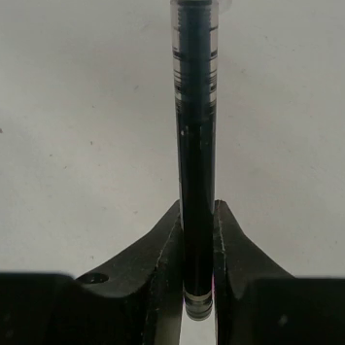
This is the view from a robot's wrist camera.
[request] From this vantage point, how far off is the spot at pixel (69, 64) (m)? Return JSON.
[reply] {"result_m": 0.465}
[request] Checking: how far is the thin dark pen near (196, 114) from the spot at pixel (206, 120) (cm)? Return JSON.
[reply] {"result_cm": 0.3}
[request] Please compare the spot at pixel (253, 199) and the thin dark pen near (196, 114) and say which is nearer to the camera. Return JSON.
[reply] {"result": "thin dark pen near (196, 114)"}
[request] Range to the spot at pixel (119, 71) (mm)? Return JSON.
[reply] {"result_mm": 448}
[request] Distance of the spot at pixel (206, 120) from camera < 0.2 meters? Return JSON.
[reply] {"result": true}
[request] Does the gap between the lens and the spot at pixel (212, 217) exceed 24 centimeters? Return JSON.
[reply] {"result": false}
